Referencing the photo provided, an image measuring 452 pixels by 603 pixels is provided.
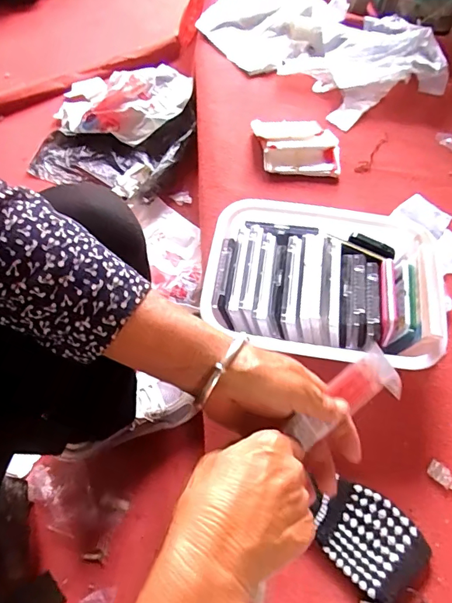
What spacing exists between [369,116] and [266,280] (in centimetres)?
47.2

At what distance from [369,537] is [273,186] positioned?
0.508 metres

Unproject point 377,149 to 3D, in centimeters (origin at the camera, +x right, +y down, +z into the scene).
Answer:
(26.8, -26.8, 75.7)

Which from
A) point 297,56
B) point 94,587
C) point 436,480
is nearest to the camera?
point 436,480

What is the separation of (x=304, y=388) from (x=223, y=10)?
0.938 m

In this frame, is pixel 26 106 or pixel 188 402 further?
pixel 26 106

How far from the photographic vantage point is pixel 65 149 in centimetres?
96.1

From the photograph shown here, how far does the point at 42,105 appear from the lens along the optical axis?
40.02 inches

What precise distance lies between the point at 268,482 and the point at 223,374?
74 millimetres

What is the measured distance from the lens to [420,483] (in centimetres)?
51.3

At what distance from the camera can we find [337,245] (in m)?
0.573

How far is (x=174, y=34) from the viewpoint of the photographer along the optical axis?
3.719 feet

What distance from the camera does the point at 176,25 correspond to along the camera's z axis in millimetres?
1125

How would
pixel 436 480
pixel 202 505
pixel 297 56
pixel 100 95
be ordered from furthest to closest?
pixel 100 95, pixel 297 56, pixel 436 480, pixel 202 505

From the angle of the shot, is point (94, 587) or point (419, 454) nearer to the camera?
point (419, 454)

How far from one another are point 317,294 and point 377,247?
0.126m

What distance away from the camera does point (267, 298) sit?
51.9 centimetres

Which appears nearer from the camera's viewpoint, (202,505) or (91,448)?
(202,505)

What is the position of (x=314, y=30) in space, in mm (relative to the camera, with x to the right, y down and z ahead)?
(179, -548, 860)

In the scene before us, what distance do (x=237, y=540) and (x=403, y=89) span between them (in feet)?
2.849

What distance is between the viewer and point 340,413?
33.5cm

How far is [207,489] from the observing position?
26.2 cm

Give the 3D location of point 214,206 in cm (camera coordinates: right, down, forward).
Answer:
(-1.8, -15.4, 70.4)
